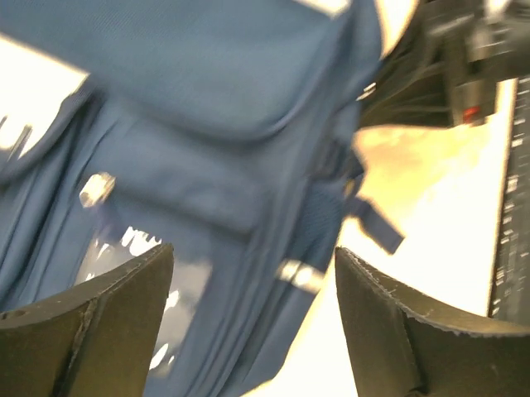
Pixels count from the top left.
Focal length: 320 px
the small metal zip slider at pixel column 98, row 188 width estimate:
15 millimetres
length (the small metal zip slider at pixel column 98, row 188):
25 millimetres
depth to the bag at pixel column 214, row 153:
193 millimetres
